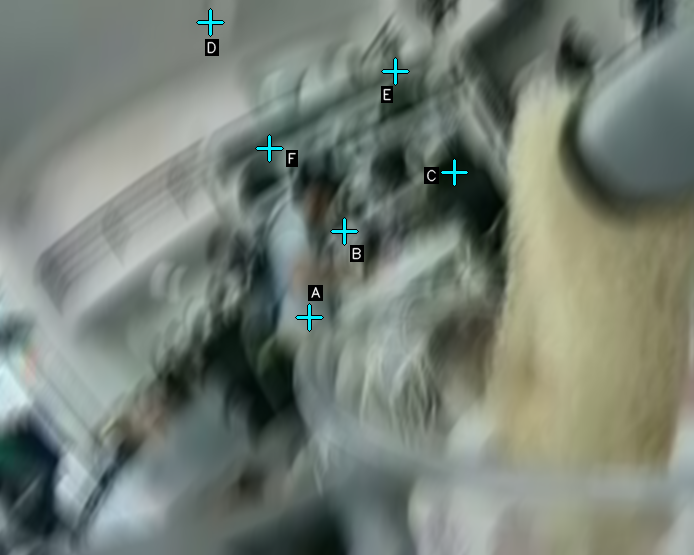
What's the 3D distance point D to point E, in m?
about 1.41m

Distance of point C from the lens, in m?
about 2.68m

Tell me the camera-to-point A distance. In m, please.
about 2.18m

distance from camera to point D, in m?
about 2.93m

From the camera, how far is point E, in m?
about 2.93m

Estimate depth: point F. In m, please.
about 3.04m

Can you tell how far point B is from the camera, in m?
about 2.74m

